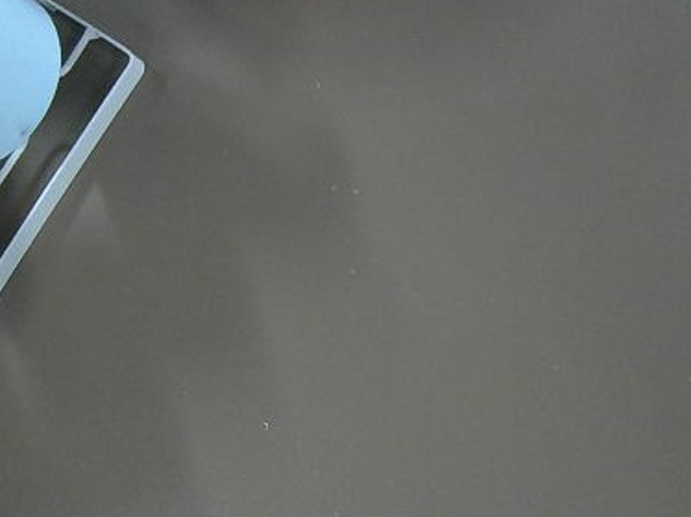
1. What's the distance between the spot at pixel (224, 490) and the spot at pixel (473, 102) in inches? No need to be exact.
Approx. 8in
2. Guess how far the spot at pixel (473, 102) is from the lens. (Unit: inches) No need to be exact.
Approx. 15in
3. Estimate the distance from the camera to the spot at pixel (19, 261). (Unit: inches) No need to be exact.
Approx. 16in
